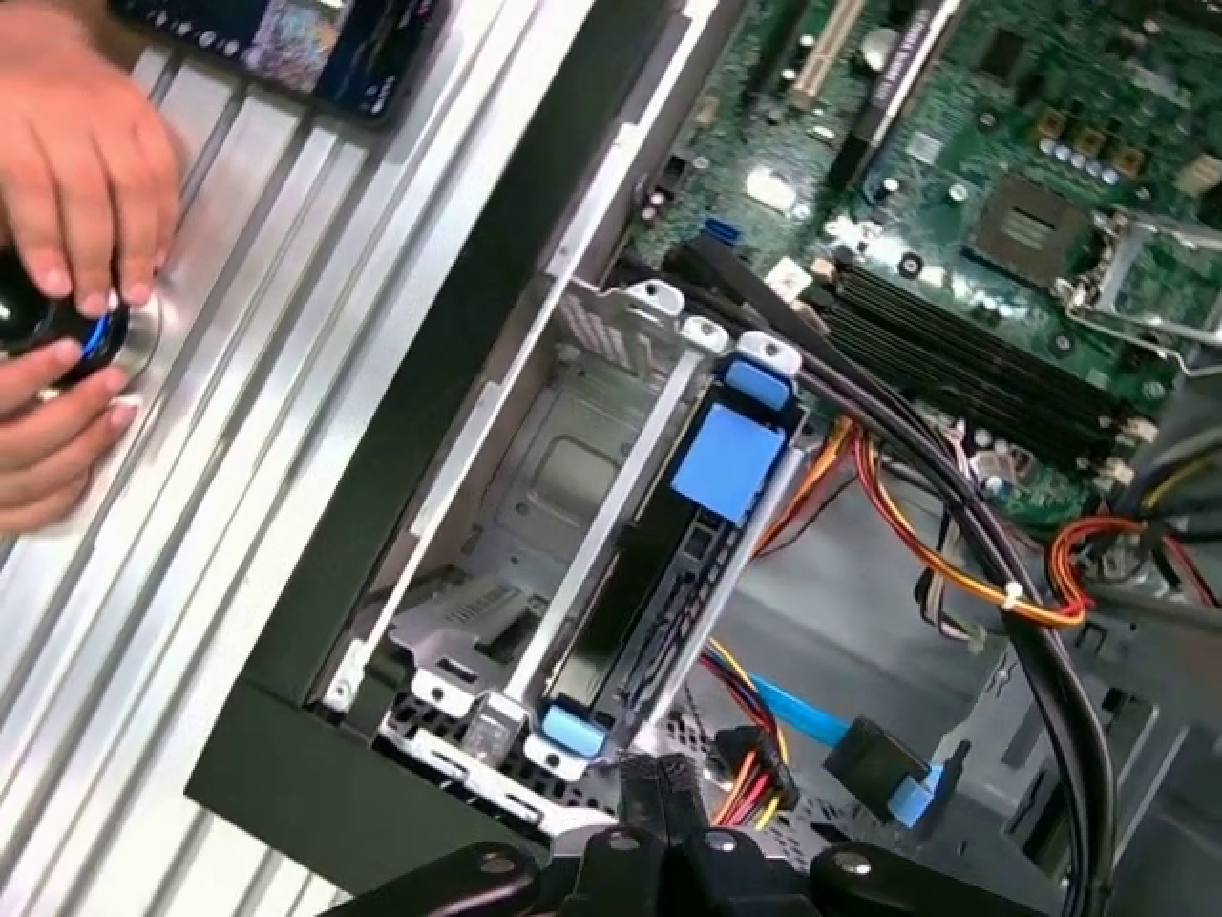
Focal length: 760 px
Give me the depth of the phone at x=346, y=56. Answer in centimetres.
36.1
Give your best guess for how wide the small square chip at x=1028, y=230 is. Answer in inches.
1.7
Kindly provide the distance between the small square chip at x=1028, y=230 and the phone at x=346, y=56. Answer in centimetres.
32.8
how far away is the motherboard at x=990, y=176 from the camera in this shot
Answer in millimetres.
335
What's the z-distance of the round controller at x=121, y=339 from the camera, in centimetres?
36.0
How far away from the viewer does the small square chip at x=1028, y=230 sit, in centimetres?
33.3
